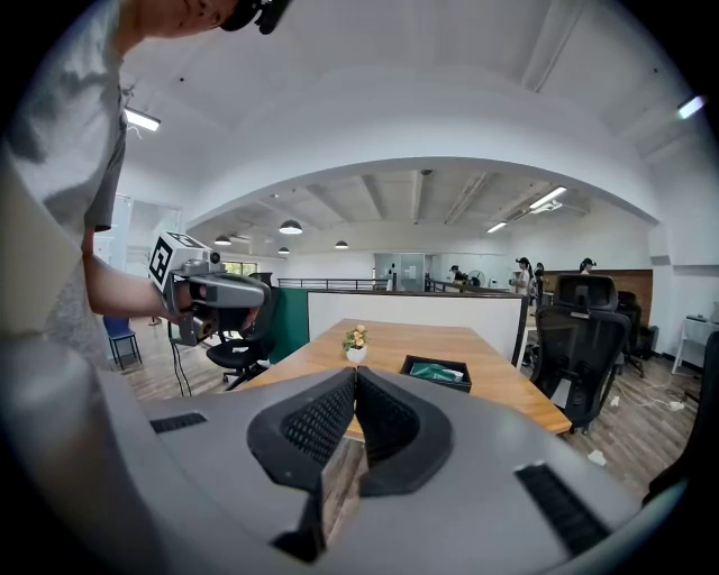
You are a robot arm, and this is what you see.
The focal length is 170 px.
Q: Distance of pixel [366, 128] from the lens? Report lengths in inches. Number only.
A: 52.3
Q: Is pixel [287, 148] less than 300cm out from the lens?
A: yes
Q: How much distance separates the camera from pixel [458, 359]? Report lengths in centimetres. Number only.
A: 68.7
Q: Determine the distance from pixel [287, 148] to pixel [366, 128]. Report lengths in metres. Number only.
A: 0.941
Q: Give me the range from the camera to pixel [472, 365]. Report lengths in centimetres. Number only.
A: 62.4
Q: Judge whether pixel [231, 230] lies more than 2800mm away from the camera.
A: yes
